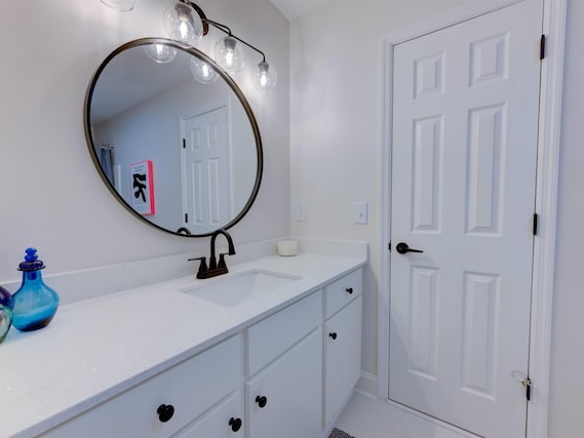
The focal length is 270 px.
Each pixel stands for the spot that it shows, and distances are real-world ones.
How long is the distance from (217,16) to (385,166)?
1.19 metres

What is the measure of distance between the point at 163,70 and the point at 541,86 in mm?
1654

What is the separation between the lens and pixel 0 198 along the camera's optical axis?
84 cm

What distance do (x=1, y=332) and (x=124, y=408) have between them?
0.39 metres

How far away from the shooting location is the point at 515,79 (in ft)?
3.89

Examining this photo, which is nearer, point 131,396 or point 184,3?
point 131,396

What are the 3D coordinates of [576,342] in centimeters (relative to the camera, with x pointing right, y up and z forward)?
(121, -52, 112)

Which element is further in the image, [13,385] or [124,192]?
[124,192]

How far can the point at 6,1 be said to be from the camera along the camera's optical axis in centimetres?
84

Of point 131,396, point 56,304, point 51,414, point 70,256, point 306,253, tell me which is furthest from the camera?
point 306,253

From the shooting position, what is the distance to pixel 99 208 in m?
1.04

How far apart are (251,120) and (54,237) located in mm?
1115

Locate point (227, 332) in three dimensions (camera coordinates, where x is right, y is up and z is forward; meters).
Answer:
(-0.18, -0.32, 0.76)

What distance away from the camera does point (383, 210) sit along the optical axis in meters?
1.55

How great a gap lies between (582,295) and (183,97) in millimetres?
1971

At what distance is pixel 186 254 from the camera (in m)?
1.31

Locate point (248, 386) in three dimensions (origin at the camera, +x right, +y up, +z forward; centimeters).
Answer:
(-14, -53, 86)

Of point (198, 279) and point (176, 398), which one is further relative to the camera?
point (198, 279)

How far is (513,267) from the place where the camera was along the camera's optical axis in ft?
4.03

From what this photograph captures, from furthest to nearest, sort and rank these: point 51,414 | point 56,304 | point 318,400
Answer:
1. point 318,400
2. point 56,304
3. point 51,414

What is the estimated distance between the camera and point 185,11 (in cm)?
112

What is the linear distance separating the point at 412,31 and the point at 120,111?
1471mm

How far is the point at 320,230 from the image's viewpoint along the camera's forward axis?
1818mm
